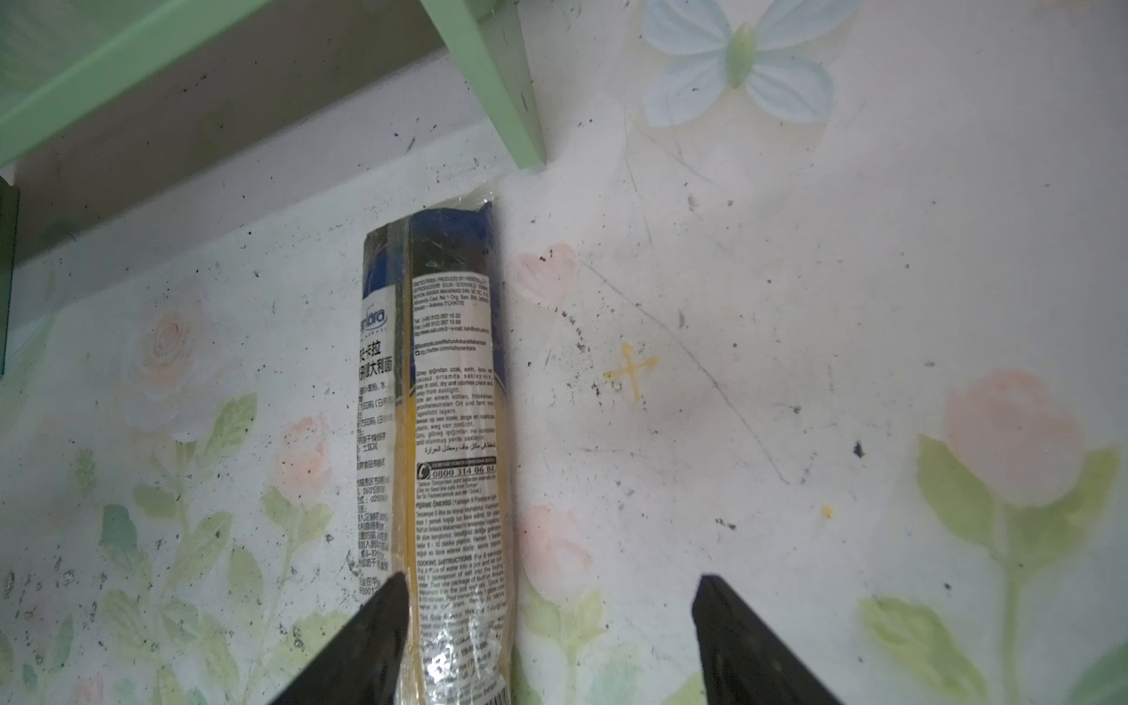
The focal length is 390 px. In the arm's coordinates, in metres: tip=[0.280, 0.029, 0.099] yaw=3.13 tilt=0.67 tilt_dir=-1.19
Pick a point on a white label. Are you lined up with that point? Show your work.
White label: pixel (460, 554)
Where the gripper would land if it went straight down: (614, 518)
Gap right in the image ≈ -0.060 m
Gap up in the image ≈ -0.011 m
Image right, in the arm's axes = (cos(yaw), sin(yaw)) = (cos(3.13), sin(3.13)) = (-1.000, 0.012)
Image up, in the arm's axes = (-sin(yaw), cos(yaw)) = (-0.012, -1.000)
Move = gap right * image right + gap up * image up = -0.060 * (-1.000, 0.012) + (-0.011) * (-0.012, -1.000) = (0.060, 0.010) m
Goal = tip + move = (0.280, 0.029) + (0.060, 0.010) = (0.340, 0.039) m
Length of the move = sqrt(0.060^2 + 0.010^2) = 0.061 m
Lined up (within 0.02 m)? 0.061 >= 0.02, so no
